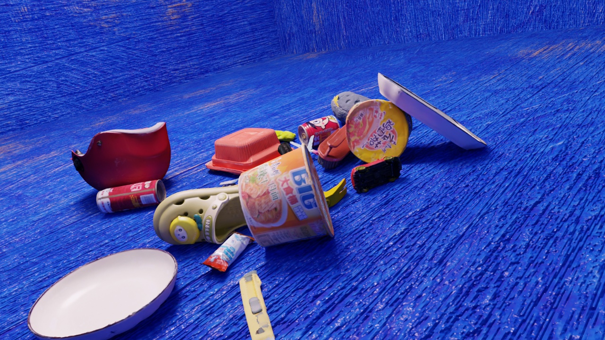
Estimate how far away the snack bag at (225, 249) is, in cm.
66.5
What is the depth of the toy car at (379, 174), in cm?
81.7
